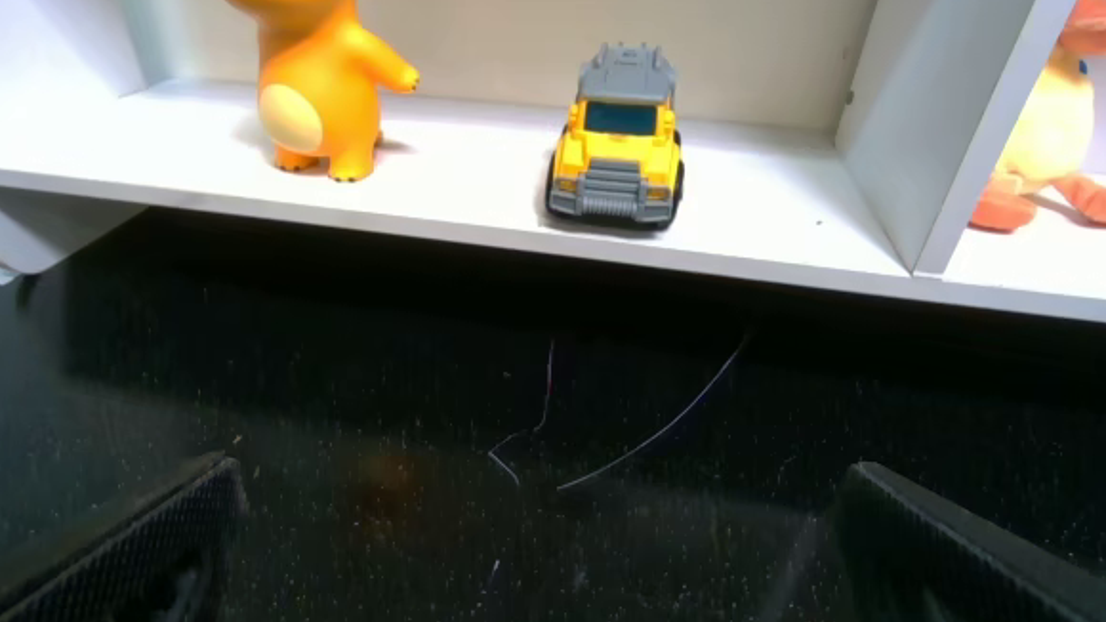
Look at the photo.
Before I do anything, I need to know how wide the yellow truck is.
5.1 cm
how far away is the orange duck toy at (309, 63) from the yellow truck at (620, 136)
15.9 cm
